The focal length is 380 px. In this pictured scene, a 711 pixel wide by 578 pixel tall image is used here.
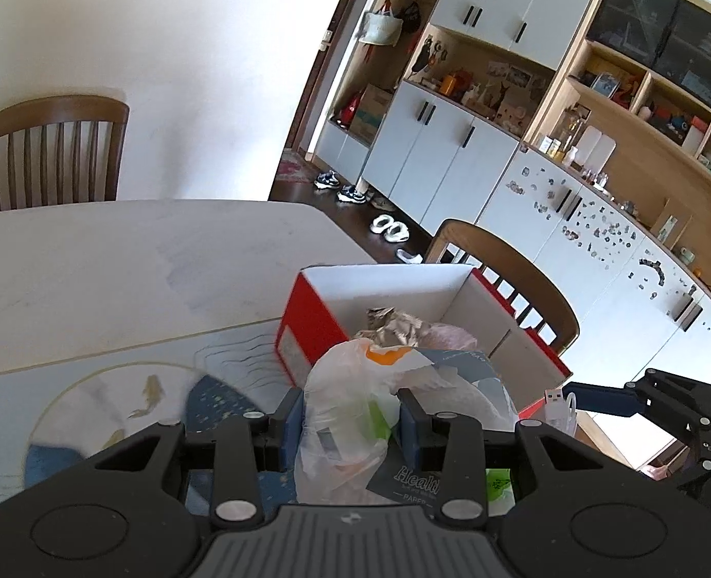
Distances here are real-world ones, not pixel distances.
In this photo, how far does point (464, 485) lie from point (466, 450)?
0.016m

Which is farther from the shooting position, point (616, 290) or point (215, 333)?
point (616, 290)

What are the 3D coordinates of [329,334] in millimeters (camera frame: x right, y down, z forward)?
(-22, 39, 325)

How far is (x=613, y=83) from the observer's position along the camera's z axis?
1495mm

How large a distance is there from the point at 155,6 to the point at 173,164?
0.540m

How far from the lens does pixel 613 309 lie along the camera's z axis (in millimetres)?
1560

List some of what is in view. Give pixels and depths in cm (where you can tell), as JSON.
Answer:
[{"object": "translucent plastic bag", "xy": [348, 409], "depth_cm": 13.1}, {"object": "dark paper packet", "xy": [417, 479]}, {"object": "red box", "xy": [302, 322], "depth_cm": 35.9}]

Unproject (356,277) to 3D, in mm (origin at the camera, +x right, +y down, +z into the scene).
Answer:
(1, -12, 407)

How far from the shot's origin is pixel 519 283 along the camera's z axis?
34.75 inches

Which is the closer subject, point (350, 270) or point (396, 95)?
point (350, 270)

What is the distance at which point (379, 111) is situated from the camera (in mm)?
2542

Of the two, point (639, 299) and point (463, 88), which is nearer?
point (639, 299)

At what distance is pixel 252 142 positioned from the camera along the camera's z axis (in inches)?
49.42

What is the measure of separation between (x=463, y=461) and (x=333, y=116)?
3187 mm

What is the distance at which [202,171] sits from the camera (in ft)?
3.989

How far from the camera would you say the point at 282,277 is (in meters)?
0.522

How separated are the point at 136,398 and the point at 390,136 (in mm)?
2515

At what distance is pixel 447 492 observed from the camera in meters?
0.064
